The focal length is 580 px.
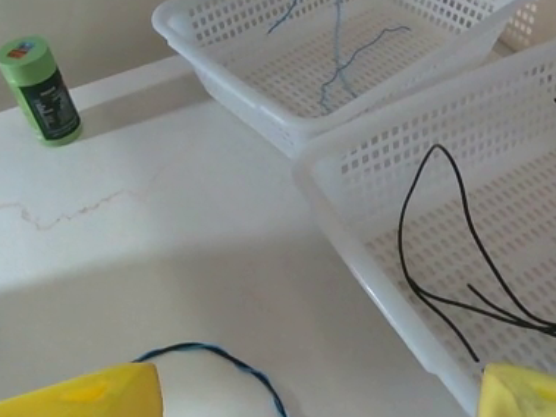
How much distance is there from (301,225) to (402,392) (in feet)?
0.58

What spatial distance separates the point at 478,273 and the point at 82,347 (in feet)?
1.08

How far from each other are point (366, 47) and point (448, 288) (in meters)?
0.35

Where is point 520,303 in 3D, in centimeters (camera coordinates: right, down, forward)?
(19.5, 7.6, 45.6)

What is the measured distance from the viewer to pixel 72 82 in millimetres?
747

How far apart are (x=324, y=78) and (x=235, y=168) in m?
0.17

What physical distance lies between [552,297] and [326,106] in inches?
11.93

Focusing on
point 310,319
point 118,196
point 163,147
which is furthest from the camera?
point 163,147

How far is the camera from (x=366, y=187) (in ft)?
1.62

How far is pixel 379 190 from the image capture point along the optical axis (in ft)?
1.66

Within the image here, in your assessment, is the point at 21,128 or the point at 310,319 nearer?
the point at 310,319

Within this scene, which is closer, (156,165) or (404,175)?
(404,175)

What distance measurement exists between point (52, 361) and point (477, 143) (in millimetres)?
413

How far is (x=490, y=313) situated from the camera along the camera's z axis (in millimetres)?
424

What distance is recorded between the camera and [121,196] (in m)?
0.57

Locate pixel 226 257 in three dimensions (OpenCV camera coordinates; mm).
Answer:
(-45, 43, 516)

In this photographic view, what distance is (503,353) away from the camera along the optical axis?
43.1cm

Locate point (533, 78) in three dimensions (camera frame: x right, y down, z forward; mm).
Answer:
(238, -121, 519)

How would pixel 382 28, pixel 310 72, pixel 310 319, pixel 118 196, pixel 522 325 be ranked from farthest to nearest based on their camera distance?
pixel 382 28 → pixel 310 72 → pixel 118 196 → pixel 310 319 → pixel 522 325

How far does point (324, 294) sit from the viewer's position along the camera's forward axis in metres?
0.48

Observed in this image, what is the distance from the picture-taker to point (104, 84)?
2.275ft

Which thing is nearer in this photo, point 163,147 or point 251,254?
point 251,254

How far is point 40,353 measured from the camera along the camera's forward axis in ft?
1.55
